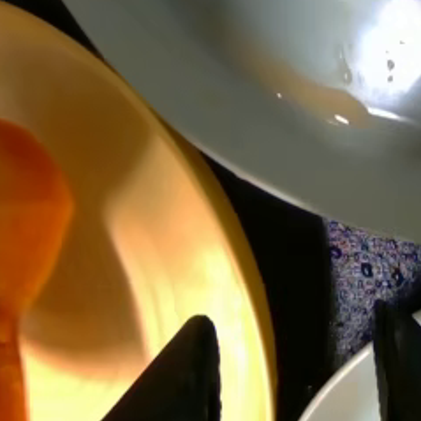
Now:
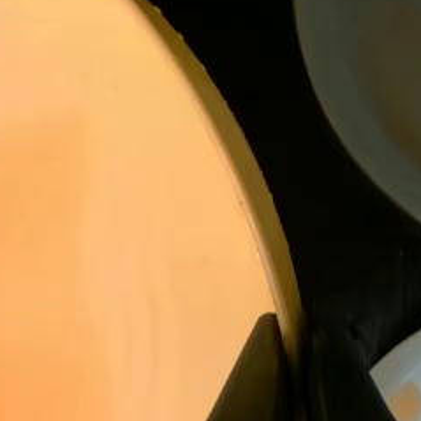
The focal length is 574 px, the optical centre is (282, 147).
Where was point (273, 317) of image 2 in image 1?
on the gripper
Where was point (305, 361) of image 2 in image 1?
on the gripper
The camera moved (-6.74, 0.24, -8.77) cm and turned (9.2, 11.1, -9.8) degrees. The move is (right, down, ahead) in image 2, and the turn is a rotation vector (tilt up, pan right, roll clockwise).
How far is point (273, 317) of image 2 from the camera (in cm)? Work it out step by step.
Match in image 1: it moves with the camera, so can't triangulate
Depth ≈ 8.8 cm
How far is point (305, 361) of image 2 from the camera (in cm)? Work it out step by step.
Match in image 1: it moves with the camera, so can't triangulate
Depth ≈ 7.6 cm
